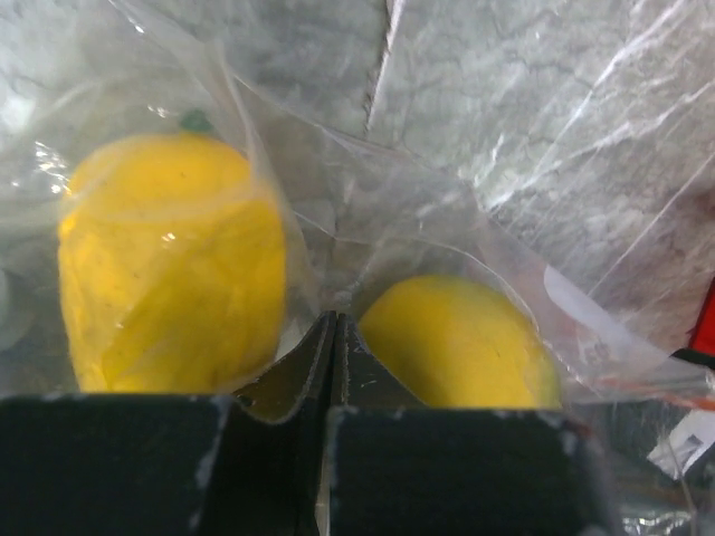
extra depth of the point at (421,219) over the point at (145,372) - 0.063 m
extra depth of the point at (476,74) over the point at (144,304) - 0.043 m
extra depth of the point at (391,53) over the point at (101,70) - 0.026 m
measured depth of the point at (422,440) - 0.031 m
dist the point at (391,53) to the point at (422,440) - 0.113 m
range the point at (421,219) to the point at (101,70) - 0.104 m
